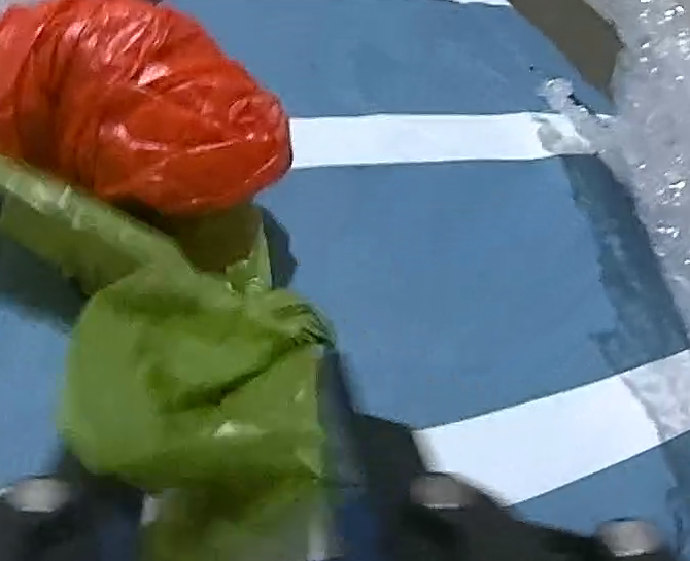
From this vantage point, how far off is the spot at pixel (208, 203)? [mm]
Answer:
146
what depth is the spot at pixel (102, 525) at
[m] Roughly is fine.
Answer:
0.08
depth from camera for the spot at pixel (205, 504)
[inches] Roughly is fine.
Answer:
4
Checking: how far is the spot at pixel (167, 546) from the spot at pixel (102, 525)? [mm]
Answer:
21
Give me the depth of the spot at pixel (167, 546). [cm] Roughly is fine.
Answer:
10
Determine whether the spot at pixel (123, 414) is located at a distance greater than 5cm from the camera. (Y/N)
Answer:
Y
